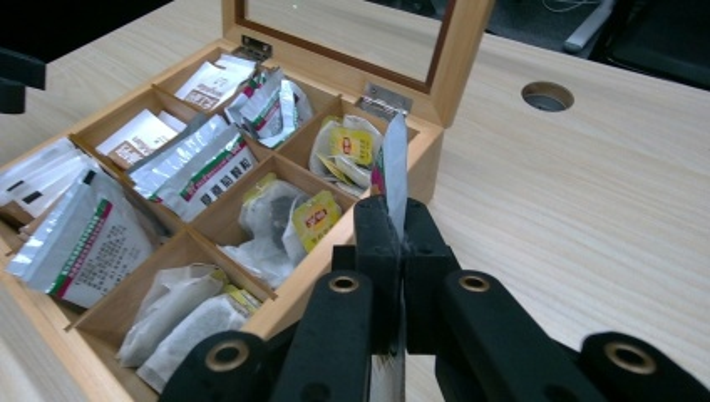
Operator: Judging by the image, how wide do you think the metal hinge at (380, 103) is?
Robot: ~0.8 inches
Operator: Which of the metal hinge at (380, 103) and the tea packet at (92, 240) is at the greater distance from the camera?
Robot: the metal hinge
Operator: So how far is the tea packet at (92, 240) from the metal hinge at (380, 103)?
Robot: ~7.7 inches
